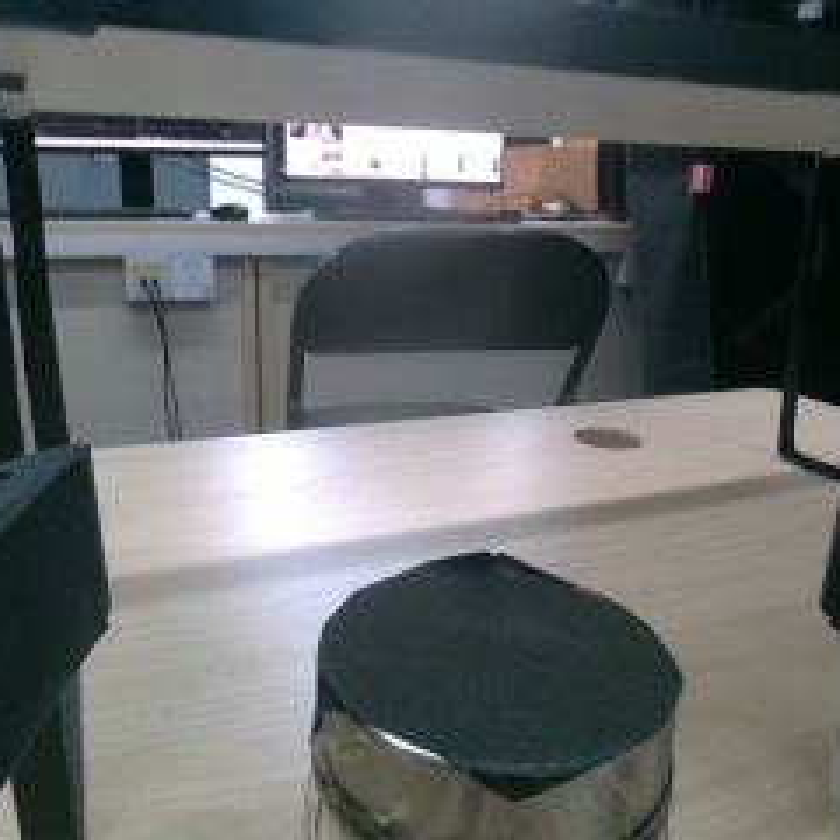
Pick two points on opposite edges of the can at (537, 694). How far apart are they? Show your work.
Real size ≈ 5.1 cm
Edges: (316, 694), (680, 694)
Size in the image = 680 - 316 = 364 px
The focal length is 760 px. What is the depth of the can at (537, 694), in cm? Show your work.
Distance from the camera = focal length · real size / size in the image = 760 · 5.1 / 364 = 10.6 cm
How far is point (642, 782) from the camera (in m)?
0.099
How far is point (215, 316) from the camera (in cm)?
152.2
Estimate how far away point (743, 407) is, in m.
0.651
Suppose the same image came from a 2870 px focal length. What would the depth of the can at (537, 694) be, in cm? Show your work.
Distance from the camera = focal length · real size / size in the image = 2870 · 5.1 / 364 = 40.2 cm
